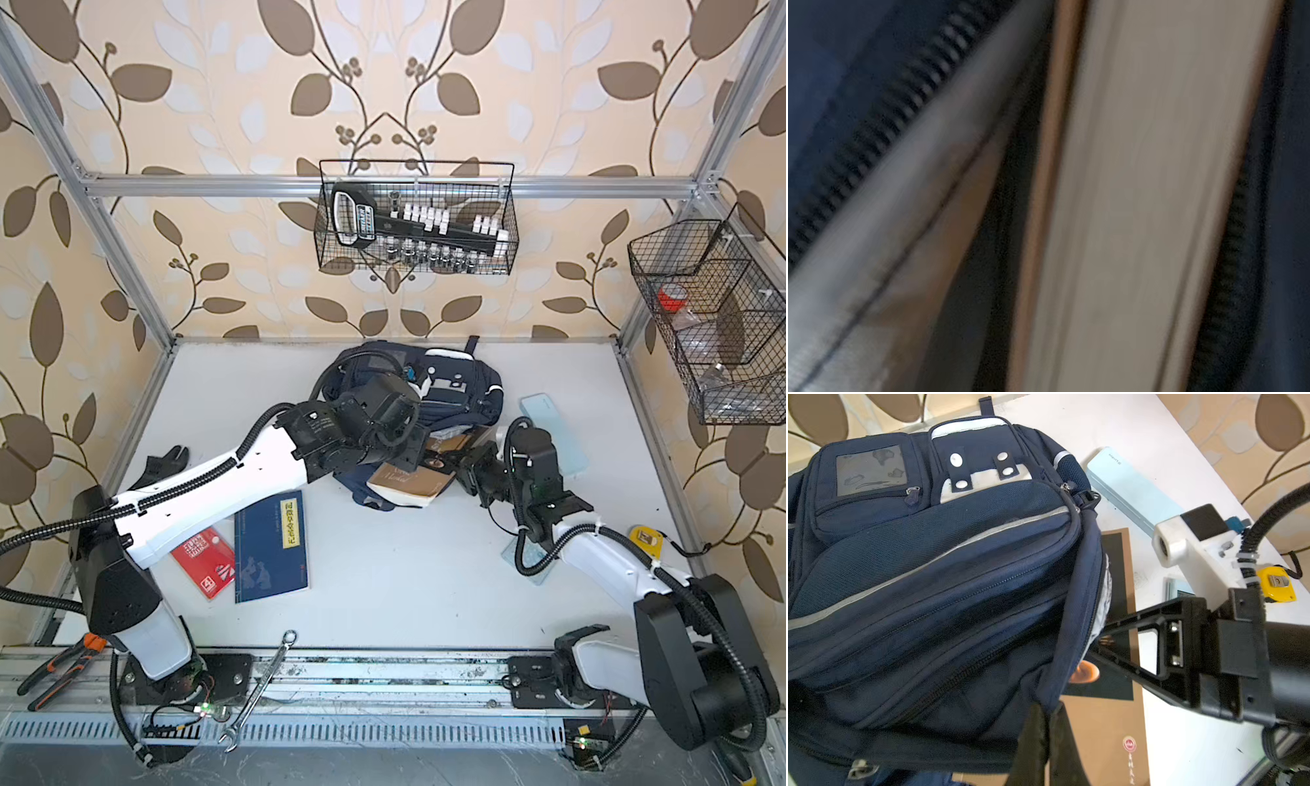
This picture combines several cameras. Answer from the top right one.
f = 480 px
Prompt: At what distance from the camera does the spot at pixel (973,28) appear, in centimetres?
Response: 6.1 cm

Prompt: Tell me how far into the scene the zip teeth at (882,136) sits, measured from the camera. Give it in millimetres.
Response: 64 mm

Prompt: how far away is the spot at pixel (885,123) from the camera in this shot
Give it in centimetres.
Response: 6.3 cm

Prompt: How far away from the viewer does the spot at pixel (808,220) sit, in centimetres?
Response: 6.7 cm

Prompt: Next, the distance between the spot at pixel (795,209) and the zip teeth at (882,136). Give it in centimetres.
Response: 1.5 cm

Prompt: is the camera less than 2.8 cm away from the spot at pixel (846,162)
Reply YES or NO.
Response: NO

